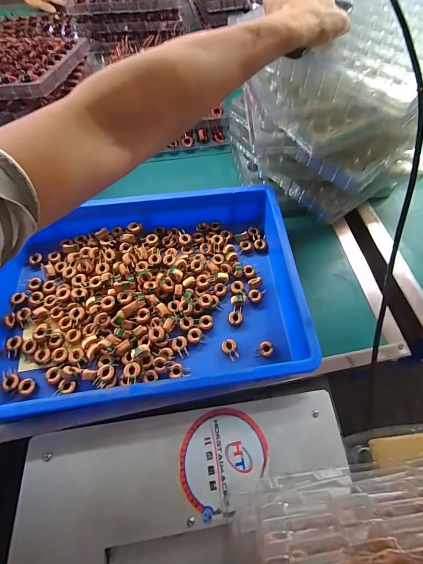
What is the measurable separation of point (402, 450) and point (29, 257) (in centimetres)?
57.3

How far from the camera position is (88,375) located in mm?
428

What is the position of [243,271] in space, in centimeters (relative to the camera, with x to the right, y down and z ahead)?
(5.2, -2.1, 48.9)

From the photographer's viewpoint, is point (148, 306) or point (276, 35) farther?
point (148, 306)

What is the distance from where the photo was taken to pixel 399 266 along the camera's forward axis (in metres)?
0.49

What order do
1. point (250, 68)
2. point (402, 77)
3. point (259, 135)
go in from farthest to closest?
1. point (259, 135)
2. point (402, 77)
3. point (250, 68)

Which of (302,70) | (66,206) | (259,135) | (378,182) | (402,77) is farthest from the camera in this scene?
(378,182)

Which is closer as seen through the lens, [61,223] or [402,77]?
[402,77]

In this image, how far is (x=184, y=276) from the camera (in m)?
0.49

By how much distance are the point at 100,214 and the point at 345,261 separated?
1.344 ft

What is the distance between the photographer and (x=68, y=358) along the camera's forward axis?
45.0 centimetres

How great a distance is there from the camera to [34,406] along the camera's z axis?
36.7 cm

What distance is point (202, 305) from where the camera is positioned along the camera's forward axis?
46.0 centimetres

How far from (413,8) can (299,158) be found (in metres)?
0.28

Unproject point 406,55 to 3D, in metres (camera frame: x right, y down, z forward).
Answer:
(0.252, -0.295, 0.340)

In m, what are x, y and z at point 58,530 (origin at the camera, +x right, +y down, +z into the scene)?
(-0.151, 0.241, 0.361)

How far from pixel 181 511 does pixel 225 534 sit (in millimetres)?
48

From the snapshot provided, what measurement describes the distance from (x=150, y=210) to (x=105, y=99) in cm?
26.3

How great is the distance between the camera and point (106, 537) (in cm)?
35.5

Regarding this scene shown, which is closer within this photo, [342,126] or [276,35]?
[276,35]

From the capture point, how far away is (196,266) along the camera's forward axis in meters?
0.48

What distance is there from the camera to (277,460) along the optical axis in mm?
370

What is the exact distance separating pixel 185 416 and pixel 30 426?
199 mm
